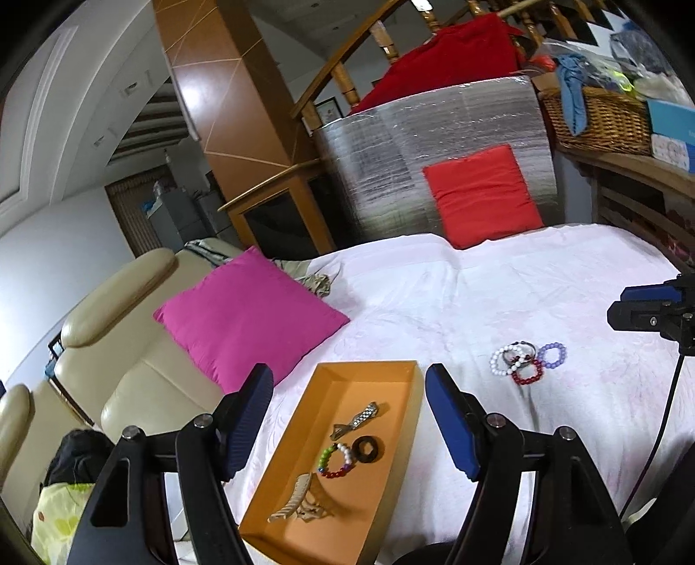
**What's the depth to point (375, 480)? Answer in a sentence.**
The distance from the camera to point (375, 480) is 325 mm.

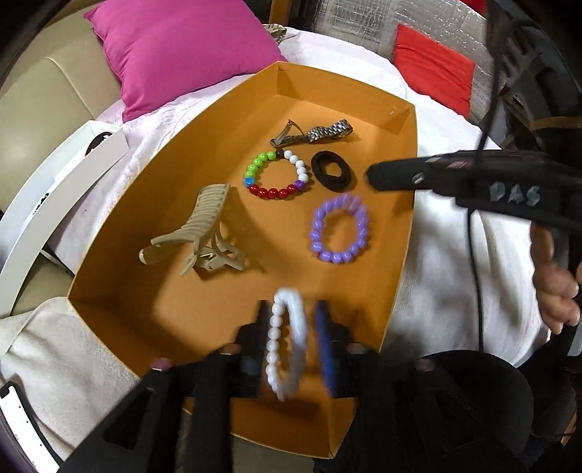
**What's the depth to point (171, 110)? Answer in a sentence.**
The distance from the camera to point (171, 110) is 261 mm.

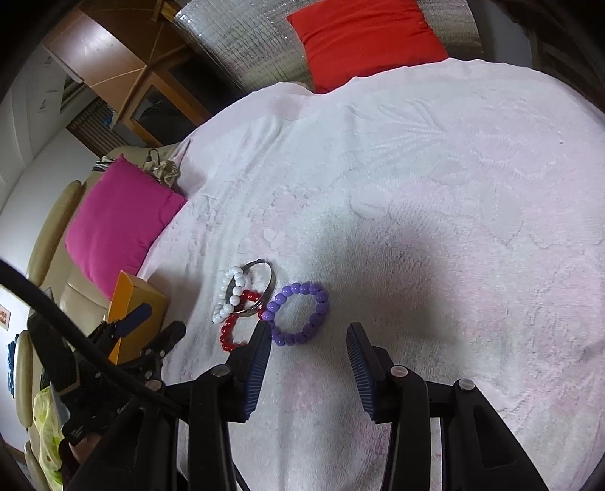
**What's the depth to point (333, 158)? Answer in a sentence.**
The distance from the camera to point (333, 158) is 257 mm.

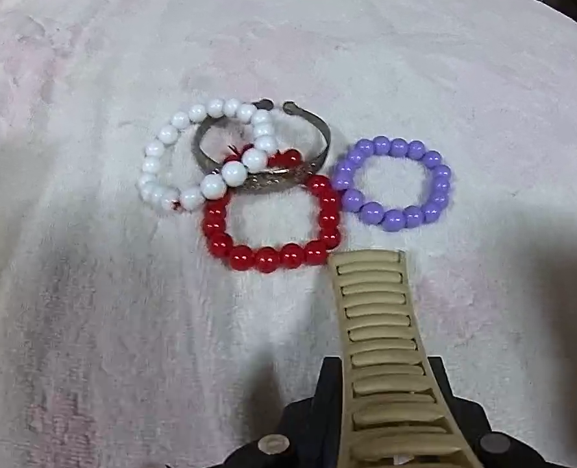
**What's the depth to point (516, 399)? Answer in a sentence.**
The distance from the camera to point (516, 399) is 123 mm.

